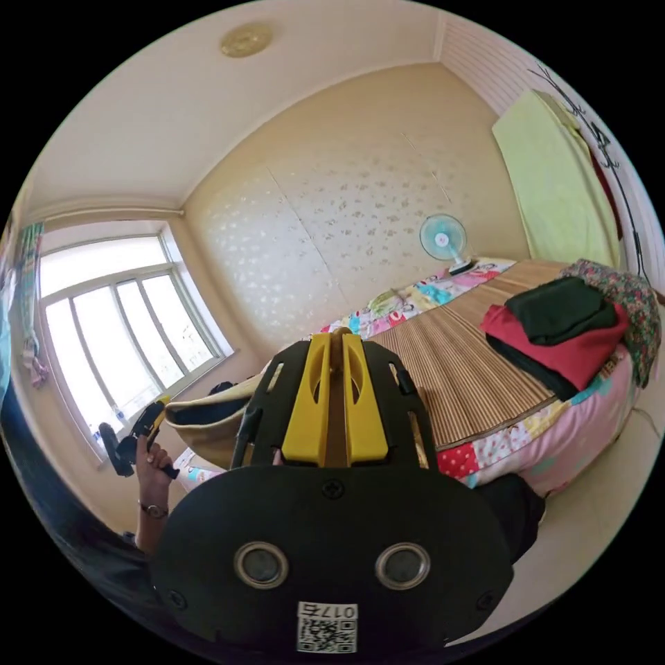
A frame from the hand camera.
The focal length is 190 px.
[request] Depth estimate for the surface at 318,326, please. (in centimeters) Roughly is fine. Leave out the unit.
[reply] 252
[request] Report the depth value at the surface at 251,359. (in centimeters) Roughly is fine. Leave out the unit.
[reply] 274
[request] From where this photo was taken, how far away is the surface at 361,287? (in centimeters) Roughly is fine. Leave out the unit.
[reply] 222
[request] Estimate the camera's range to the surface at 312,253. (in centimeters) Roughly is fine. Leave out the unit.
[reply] 217
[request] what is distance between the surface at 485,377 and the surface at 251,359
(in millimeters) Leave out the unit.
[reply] 2809
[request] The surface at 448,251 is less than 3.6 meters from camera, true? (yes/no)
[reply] yes
